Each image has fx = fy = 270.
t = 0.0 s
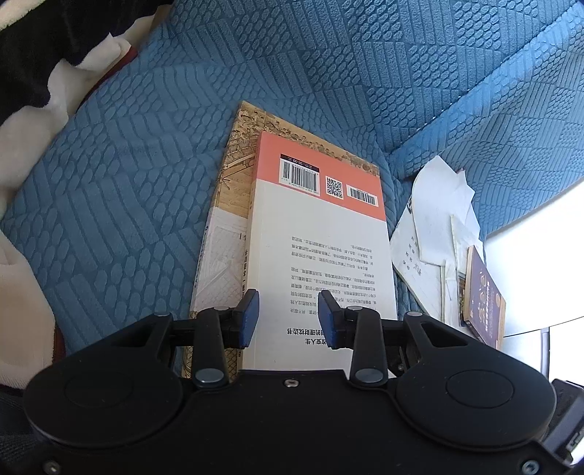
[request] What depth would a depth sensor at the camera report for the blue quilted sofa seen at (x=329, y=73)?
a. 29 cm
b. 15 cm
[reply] a.
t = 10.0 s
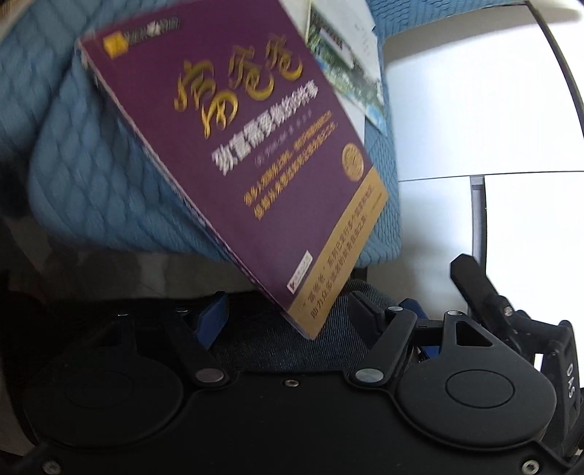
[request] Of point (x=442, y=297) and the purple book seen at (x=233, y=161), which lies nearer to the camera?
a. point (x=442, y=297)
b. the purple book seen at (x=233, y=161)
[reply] b.
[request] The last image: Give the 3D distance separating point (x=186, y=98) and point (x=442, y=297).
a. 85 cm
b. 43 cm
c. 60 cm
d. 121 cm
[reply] b.
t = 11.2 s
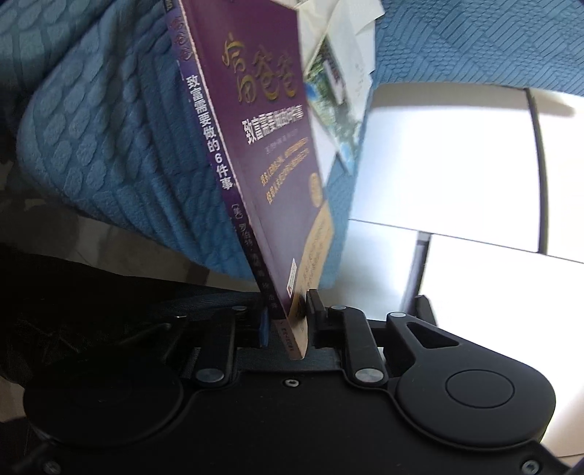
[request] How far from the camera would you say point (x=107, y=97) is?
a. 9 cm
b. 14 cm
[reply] a.
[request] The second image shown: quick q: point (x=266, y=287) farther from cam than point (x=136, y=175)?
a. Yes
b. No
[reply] a.
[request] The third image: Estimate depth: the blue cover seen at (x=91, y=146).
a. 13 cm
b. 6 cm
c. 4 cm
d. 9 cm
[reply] d.
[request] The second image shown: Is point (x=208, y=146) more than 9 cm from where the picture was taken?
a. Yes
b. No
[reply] a.
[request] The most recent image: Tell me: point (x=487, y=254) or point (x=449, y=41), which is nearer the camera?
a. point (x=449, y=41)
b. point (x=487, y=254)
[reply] a.
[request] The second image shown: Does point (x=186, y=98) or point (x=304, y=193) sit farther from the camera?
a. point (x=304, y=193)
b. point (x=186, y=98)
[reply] a.
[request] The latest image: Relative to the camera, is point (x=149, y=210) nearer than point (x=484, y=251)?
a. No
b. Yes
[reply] b.
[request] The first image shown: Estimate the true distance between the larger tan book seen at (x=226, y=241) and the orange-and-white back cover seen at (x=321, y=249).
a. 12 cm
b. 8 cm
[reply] b.
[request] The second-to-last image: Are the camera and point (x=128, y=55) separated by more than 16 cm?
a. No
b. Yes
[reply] a.
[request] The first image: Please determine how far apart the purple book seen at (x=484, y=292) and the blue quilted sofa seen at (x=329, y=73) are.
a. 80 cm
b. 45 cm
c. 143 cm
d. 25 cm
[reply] b.
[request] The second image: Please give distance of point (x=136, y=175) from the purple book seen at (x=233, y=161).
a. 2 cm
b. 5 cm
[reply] b.
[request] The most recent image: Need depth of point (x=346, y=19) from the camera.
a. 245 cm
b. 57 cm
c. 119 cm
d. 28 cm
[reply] d.
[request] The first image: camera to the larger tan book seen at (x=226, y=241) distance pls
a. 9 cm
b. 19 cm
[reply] b.
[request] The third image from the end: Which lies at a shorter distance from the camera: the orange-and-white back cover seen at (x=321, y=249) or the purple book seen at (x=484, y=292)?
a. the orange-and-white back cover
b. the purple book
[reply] a.
